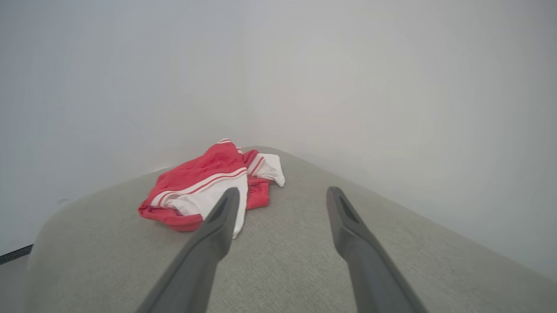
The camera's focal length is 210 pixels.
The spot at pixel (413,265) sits 259 millimeters from the camera.
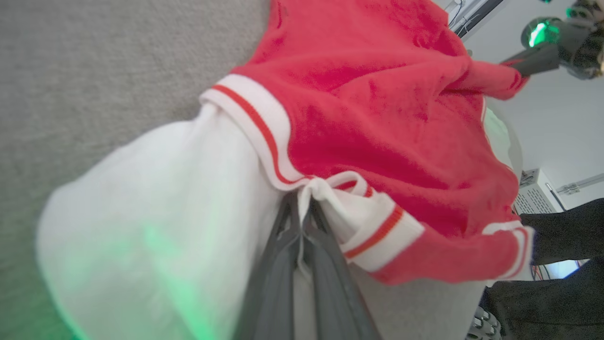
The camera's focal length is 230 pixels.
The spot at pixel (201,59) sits 117 millimeters from the camera.
